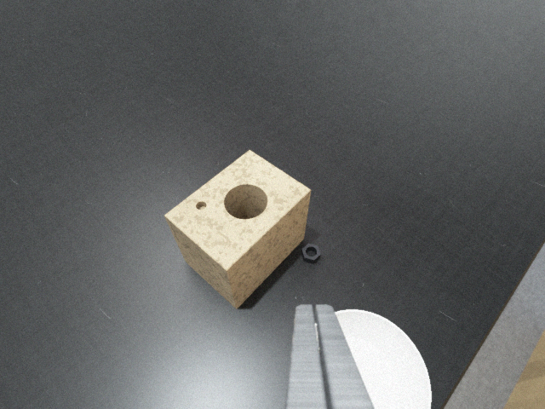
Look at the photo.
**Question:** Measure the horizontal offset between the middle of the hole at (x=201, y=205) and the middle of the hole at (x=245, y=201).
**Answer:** 1.1 in

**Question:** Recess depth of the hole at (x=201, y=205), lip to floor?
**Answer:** 0.2 in

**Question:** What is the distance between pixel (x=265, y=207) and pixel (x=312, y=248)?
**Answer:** 2.2 in

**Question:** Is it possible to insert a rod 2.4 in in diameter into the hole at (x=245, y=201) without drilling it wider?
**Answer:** No

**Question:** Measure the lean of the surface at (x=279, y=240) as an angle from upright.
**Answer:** 0°

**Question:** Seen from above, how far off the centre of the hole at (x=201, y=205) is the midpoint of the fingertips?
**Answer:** 4.1 in

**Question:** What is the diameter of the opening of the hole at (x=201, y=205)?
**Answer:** 0.3 in

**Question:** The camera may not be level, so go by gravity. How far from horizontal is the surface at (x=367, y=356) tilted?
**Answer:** 0°

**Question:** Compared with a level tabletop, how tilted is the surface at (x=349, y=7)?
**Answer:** 0°

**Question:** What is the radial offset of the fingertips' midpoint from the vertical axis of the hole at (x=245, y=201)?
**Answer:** 3.7 in

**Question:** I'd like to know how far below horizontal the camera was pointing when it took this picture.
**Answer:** 54°

